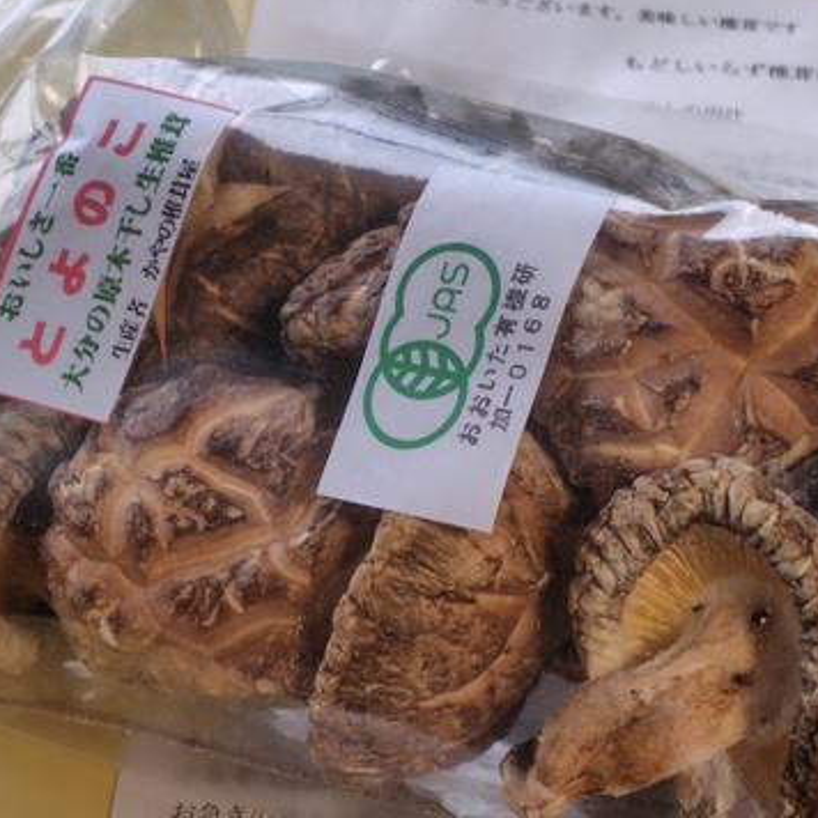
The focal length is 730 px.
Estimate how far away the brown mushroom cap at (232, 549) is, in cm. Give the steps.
Opposite edges: (45, 533), (372, 533)
Real size ≈ 4.7 cm
Size in the image = 372 − 45 = 327 px
Distance = focal length × real size / size in the image = 730 × 4.7 / 327 = 10.5 cm
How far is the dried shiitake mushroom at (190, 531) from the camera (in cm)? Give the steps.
Opposite edges: (45, 533), (372, 533)
Real size ≈ 4.7 cm
Size in the image = 372 − 45 = 327 px
Distance = focal length × real size / size in the image = 730 × 4.7 / 327 = 10.5 cm
